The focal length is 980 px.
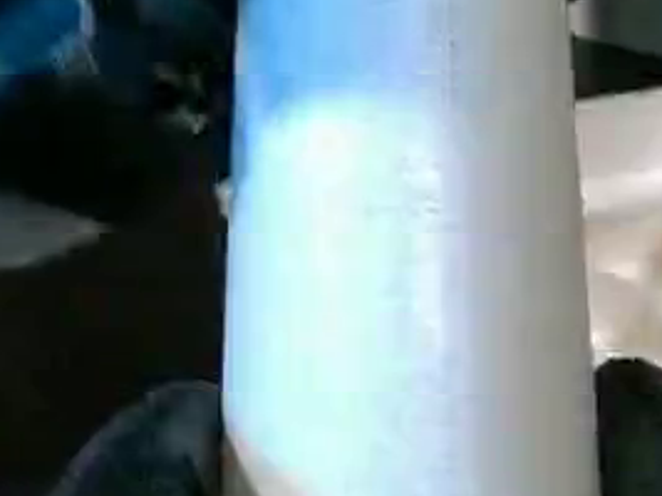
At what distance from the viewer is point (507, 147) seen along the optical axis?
0.318 feet

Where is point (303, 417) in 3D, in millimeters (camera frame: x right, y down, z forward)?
(-2, 16, 89)

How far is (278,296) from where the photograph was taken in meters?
0.095

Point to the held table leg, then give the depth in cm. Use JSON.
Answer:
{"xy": [400, 341], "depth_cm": 8.8}

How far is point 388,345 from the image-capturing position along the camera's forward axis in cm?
8.8

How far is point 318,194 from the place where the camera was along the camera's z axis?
0.096m

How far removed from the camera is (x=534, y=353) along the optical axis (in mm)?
91

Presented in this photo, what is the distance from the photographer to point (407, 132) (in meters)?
0.095

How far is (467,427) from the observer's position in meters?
0.086

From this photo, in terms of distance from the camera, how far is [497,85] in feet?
0.325

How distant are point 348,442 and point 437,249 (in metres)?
0.020

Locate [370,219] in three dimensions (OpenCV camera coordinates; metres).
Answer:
(0.004, -0.003, 0.093)
